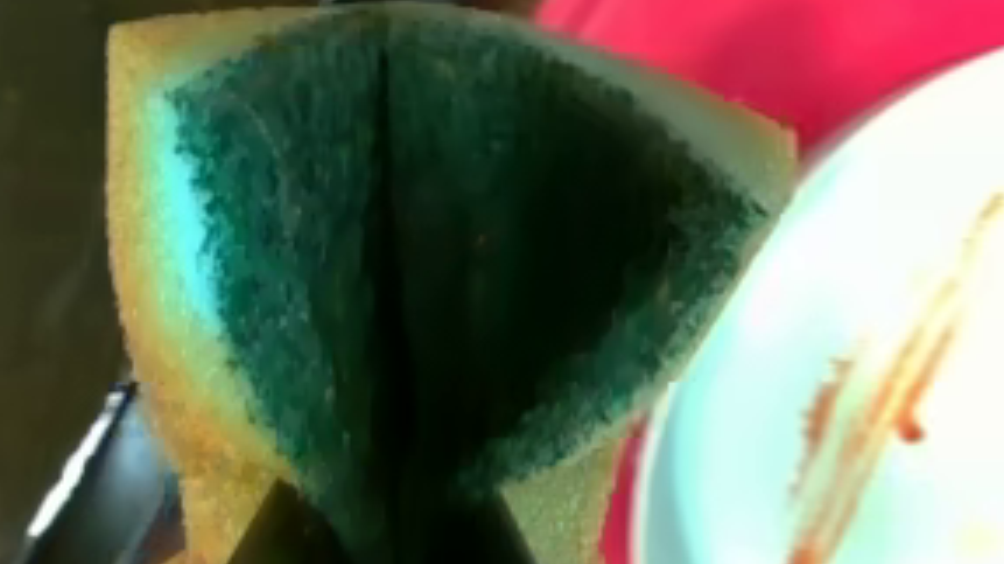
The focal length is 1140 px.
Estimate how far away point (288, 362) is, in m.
0.080
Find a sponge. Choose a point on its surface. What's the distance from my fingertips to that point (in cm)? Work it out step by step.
Where the fingertips would meet: at (379, 520), depth ≈ 9.5 cm
Sponge: at (439, 208), depth ≈ 8.4 cm
Forward = object depth - fingertip depth = 8.4 - 9.5 = -1.1 cm
Right of the fingertips ≈ 0.5 cm
Down from the fingertips ≈ -2.7 cm
Total distance = √(forward² + right² + down²) = √((-1.1)² + 0.5² + (-2.7)²) = 3.0 cm
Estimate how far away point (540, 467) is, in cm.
8.1
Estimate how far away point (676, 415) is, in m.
0.231
